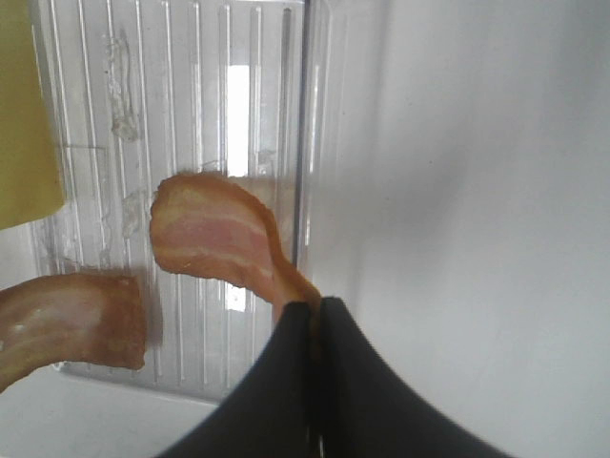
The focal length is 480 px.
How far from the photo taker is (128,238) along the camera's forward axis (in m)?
0.204

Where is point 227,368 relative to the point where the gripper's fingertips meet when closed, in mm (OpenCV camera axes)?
(-35, 40, 97)

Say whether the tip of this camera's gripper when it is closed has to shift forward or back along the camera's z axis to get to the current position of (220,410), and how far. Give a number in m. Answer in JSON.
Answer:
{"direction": "back", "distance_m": 0.048}

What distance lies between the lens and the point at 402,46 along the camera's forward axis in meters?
0.159

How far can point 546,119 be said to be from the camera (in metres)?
0.159

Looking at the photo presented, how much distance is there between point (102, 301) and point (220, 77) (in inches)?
4.21

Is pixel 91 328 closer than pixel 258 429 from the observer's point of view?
No

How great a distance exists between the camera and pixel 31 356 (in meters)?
0.201

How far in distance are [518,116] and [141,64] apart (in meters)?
0.134

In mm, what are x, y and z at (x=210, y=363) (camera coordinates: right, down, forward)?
(-43, 69, 218)

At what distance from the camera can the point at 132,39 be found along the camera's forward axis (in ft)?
0.573

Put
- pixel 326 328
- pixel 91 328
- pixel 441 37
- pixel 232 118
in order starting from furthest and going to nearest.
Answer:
pixel 91 328, pixel 232 118, pixel 441 37, pixel 326 328

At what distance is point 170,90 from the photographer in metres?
0.179

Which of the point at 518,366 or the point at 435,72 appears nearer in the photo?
the point at 435,72

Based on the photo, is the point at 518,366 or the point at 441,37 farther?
the point at 518,366

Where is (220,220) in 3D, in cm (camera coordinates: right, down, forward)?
(-3.2, 0.3, 18.1)

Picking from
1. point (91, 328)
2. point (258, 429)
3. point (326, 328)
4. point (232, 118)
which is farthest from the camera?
point (91, 328)

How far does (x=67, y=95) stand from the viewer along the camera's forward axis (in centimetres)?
18.7

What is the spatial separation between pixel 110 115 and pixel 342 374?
0.148 metres

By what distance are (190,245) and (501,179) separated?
11.8 cm

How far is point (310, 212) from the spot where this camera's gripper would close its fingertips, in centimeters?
7.1

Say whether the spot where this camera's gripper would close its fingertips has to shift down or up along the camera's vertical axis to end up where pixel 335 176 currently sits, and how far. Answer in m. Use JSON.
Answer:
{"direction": "up", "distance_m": 0.045}

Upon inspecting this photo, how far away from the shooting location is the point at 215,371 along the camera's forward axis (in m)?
0.219

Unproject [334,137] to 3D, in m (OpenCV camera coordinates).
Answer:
(0.011, -0.027, 0.173)

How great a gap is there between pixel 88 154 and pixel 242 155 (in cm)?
6.4

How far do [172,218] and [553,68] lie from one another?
0.143 meters

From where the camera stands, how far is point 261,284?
189 mm
